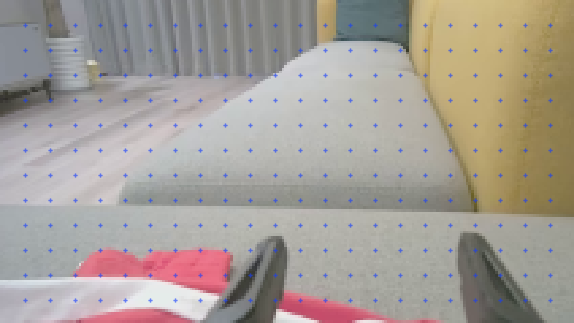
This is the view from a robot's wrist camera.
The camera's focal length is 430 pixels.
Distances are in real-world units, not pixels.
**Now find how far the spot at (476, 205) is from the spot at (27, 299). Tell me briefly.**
About 585 millimetres.

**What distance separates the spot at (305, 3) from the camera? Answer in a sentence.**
The spot at (305, 3) sits about 3670 millimetres away.

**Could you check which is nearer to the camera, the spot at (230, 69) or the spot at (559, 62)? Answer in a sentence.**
The spot at (559, 62) is closer to the camera.

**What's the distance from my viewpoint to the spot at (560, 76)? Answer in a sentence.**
The spot at (560, 76) sits about 462 millimetres away.

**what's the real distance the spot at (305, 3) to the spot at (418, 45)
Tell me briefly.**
Somewhere around 2046 millimetres.

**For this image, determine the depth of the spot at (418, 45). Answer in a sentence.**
Its depth is about 1820 millimetres.

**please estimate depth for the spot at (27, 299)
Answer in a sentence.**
I'd estimate 226 millimetres.

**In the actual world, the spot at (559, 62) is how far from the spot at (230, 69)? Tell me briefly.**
Looks like 3658 millimetres.

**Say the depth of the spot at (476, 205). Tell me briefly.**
About 628 millimetres from the camera.

